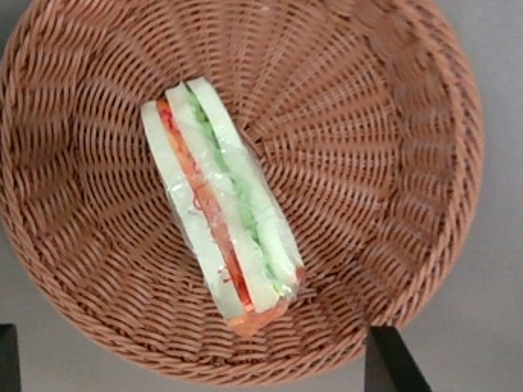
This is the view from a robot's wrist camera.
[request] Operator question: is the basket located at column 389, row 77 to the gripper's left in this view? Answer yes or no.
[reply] No
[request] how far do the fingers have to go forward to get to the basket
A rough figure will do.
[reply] 22 cm
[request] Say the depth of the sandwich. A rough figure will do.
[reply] 32 cm
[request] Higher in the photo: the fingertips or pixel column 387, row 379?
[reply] The fingertips
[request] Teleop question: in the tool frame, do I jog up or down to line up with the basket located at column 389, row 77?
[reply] Up
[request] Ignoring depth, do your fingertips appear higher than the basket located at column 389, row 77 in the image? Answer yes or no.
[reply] No
